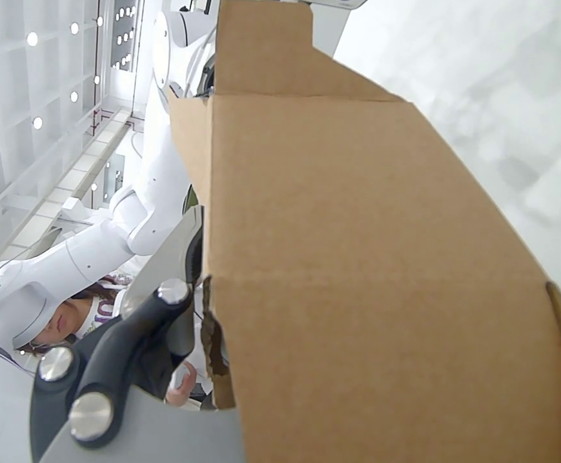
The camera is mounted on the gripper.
Question: how far is it the surface at (258, 128) to the surface at (124, 92)
Answer: I'd say 716.4 cm.

Question: Tell me how far it is between the surface at (132, 90) and the surface at (323, 251).
Answer: roughly 713.2 cm

Question: Find the distance between the surface at (323, 454) and the camera.
Answer: About 5.2 cm from the camera.

Question: From this vantage point, how far off is the surface at (121, 444)?
Answer: Close to 5.1 cm.

